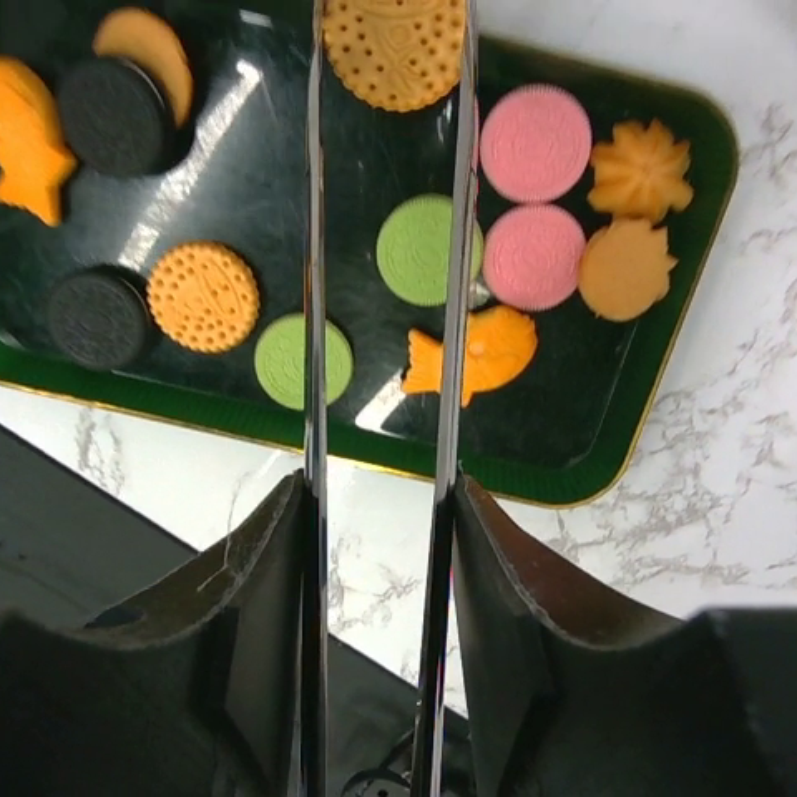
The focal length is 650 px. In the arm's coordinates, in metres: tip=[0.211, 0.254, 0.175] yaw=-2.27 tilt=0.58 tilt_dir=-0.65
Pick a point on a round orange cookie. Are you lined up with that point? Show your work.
Round orange cookie: at (203, 298)
Where the gripper would land: (392, 350)
Error right in the image ~ -0.082 m
Error up in the image ~ 0.025 m
Image right, in the arm's axes = (cos(yaw), sin(yaw)) = (cos(-2.27), sin(-2.27)) = (-0.644, -0.765)
Image up, in the arm's axes = (-sin(yaw), cos(yaw)) = (0.765, -0.644)
Move = error right * image right + error up * image up = -0.082 * (-0.644, -0.765) + 0.025 * (0.765, -0.644) = (0.072, 0.047) m
New position = tip + move = (0.211, 0.254) + (0.072, 0.047) = (0.283, 0.301) m
Length of the move = sqrt(0.072**2 + 0.047**2) = 0.086 m
Lined up (within 0.02 m)? 0.086 >= 0.02, so no
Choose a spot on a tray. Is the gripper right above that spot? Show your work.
Tray: at (550, 439)
Where the gripper would land: (392, 350)
Error right in the image ~ 0.076 m
Error up in the image ~ -0.043 m
Image right, in the arm's axes = (cos(yaw), sin(yaw)) = (cos(-2.27), sin(-2.27)) = (-0.644, -0.765)
Image up, in the arm's axes = (-sin(yaw), cos(yaw)) = (0.765, -0.644)
Move = error right * image right + error up * image up = 0.076 * (-0.644, -0.765) + (-0.043) * (0.765, -0.644) = (-0.082, -0.030) m
New position = tip + move = (0.211, 0.254) + (-0.082, -0.030) = (0.129, 0.224) m
Length of the move = sqrt((-0.082)**2 + (-0.030)**2) = 0.087 m
Lined up (within 0.02 m)? 0.087 >= 0.02, so no
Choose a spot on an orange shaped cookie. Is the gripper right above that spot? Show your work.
Orange shaped cookie: at (9, 100)
Where the gripper would land: (392, 350)
Error right in the image ~ -0.149 m
Error up in the image ~ 0.104 m
Image right, in the arm's axes = (cos(yaw), sin(yaw)) = (cos(-2.27), sin(-2.27)) = (-0.644, -0.765)
Image up, in the arm's axes = (-sin(yaw), cos(yaw)) = (0.765, -0.644)
Move = error right * image right + error up * image up = -0.149 * (-0.644, -0.765) + 0.104 * (0.765, -0.644) = (0.176, 0.047) m
New position = tip + move = (0.211, 0.254) + (0.176, 0.047) = (0.387, 0.301) m
Length of the move = sqrt(0.176**2 + 0.047**2) = 0.182 m
Lined up (within 0.02 m)? 0.182 >= 0.02, so no
